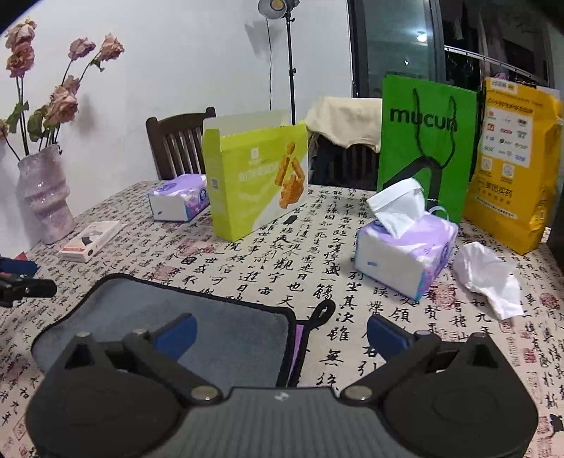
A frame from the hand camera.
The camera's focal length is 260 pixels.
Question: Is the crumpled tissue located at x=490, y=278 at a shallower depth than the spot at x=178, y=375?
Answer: No

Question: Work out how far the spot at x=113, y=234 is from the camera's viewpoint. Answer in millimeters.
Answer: 479

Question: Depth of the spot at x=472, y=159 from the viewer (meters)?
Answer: 0.371

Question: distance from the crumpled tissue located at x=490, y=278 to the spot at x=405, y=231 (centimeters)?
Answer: 13.6

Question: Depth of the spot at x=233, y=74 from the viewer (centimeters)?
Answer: 124.8

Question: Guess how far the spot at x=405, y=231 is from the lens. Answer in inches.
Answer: 11.5

